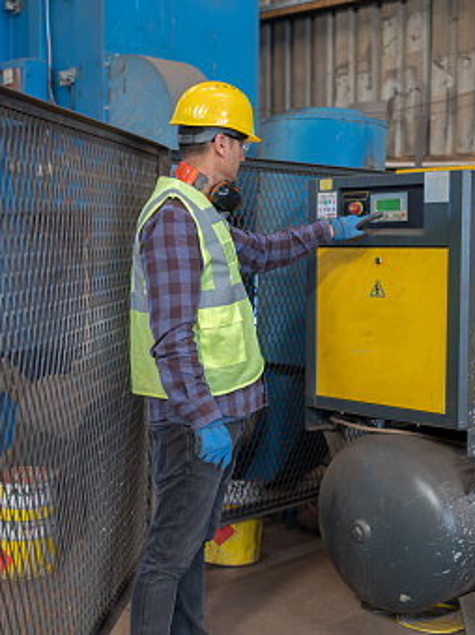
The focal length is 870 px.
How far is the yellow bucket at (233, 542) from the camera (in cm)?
423.4
